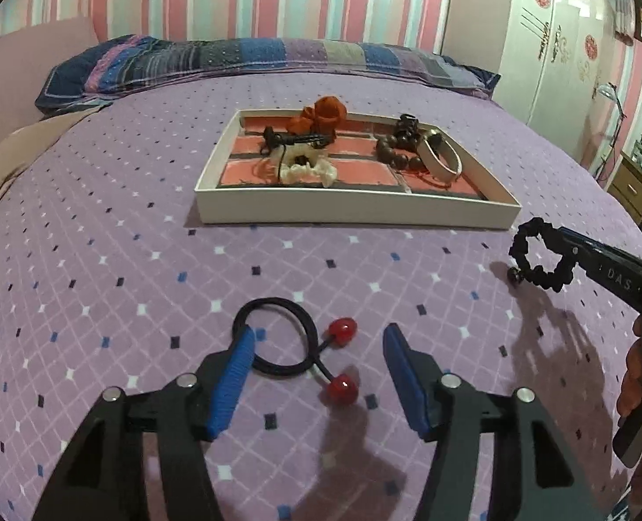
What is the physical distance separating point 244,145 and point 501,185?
0.338 meters

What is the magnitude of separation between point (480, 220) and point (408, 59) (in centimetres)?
113.4

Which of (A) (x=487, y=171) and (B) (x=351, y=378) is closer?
(B) (x=351, y=378)

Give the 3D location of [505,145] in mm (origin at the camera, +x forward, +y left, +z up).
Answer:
(525, -470, 288)

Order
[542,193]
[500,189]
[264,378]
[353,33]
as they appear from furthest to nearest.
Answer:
[353,33], [542,193], [500,189], [264,378]

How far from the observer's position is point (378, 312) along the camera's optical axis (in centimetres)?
17.3

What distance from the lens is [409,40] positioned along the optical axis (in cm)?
129.0

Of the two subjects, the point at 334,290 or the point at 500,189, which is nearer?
the point at 334,290

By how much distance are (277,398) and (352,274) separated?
0.102m

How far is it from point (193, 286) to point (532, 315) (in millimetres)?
271

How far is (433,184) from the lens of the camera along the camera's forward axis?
308 mm

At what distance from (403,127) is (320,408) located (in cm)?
39.4

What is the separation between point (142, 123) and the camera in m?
0.420

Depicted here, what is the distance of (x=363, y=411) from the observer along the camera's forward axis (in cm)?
12.7

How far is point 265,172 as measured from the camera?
285 mm

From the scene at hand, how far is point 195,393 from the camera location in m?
0.067

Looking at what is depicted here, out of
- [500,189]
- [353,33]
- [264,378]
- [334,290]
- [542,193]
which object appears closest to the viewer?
[264,378]

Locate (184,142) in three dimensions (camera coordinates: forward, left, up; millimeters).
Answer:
(347, 208, 178)

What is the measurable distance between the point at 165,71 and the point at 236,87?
0.412 meters

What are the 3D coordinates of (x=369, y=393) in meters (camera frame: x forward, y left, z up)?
(0.134, -0.027, -0.073)

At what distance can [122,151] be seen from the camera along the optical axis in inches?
12.82

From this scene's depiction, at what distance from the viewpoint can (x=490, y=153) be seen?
45.1 cm

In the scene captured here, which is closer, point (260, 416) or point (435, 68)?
point (260, 416)
